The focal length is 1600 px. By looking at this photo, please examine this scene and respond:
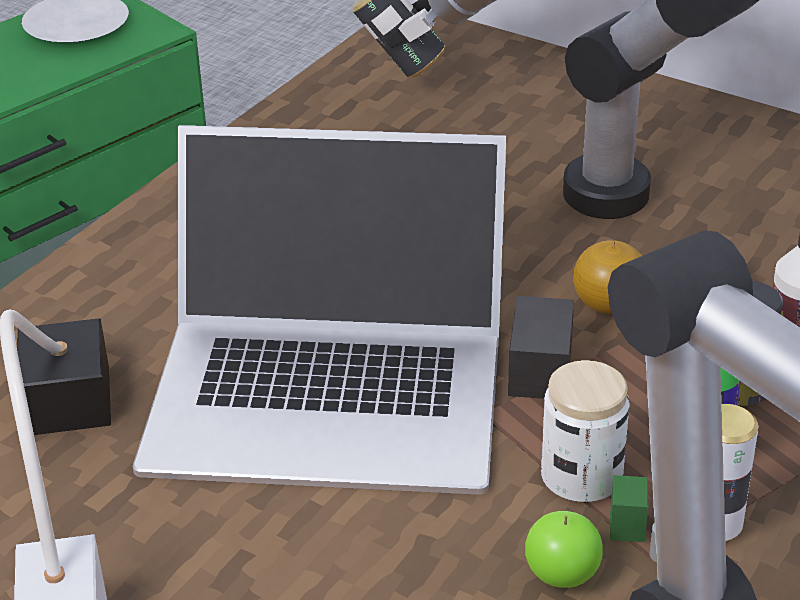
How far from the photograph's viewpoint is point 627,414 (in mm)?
1517

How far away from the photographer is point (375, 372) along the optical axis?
1.71m

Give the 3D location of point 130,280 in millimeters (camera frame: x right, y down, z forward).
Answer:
(-314, -23, 1866)

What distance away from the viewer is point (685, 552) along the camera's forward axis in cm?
122.7

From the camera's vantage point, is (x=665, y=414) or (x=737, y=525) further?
(x=737, y=525)

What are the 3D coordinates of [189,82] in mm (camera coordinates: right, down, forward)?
(-358, -370, 2720)

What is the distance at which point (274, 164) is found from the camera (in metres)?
1.74

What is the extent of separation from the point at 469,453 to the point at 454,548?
0.12 m

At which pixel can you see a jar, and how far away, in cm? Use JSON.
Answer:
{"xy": [584, 430], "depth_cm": 149.7}

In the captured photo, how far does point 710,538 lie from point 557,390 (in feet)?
1.03

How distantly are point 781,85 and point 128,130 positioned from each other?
3.630ft

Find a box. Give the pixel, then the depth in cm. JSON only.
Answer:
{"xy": [538, 343], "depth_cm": 165.6}

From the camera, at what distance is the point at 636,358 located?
5.686 ft

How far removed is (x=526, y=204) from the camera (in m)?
1.98

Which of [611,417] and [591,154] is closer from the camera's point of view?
[611,417]

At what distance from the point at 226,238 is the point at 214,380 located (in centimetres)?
16.4

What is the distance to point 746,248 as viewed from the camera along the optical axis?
189.2 centimetres

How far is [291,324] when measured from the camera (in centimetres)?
177.0

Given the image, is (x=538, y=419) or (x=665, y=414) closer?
(x=665, y=414)
